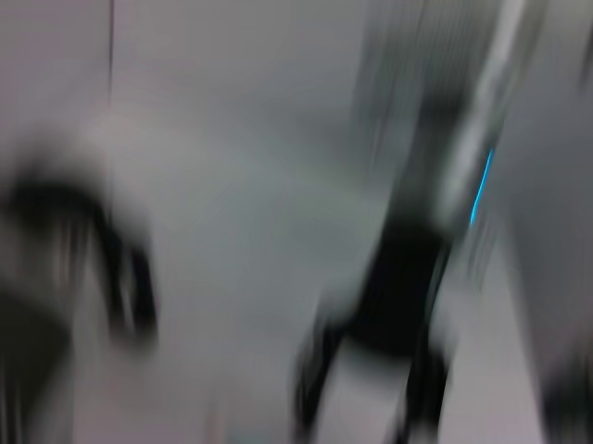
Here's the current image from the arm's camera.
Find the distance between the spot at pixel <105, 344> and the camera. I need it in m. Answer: Approximately 0.544 metres.
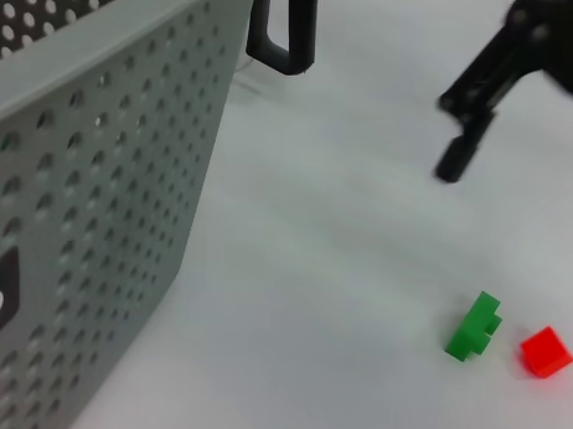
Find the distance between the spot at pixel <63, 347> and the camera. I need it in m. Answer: Approximately 0.198 metres.
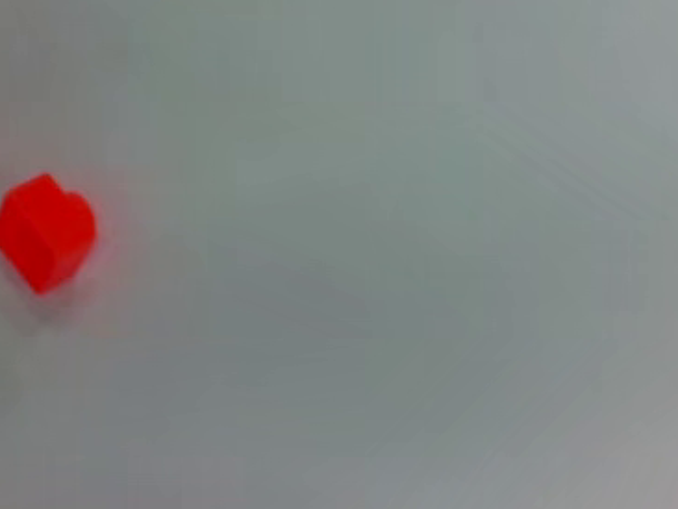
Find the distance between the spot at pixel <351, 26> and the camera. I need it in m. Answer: Approximately 0.211 metres.
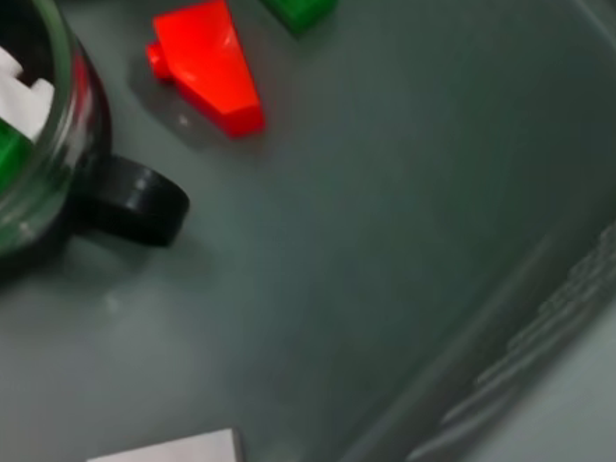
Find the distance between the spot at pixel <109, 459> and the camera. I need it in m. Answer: Approximately 0.190 metres.
